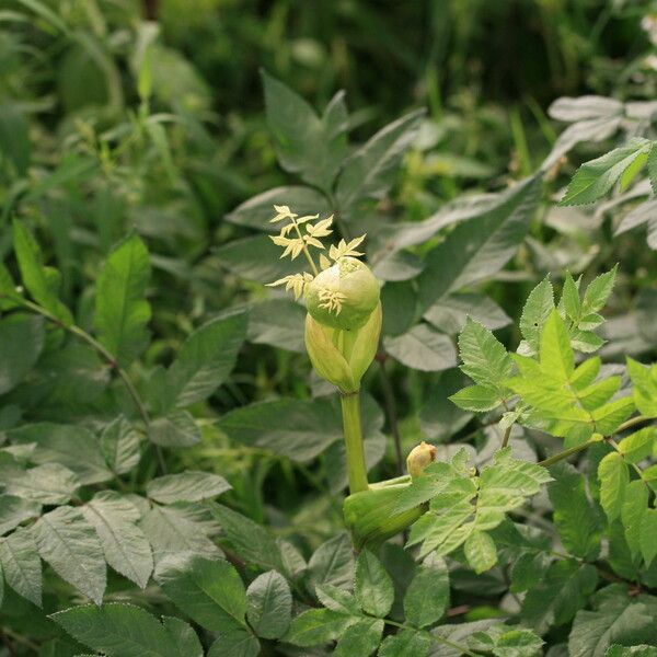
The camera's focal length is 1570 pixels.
Estimate how far from the lens the light green leaf seen at [124, 301] is. A rough figure will do. Write numbers in words.
=> Thirty-seven inches.
Compute the norm of the vector from the twig seen at [105, 356] to the flower stalk seen at [347, 364]. A rough figure will do. Write numbers in words.
=> Eight inches.
Range to the plant stem seen at [392, 415]? A rough figure will do. Write numbers in words.
=> Thirty-seven inches.
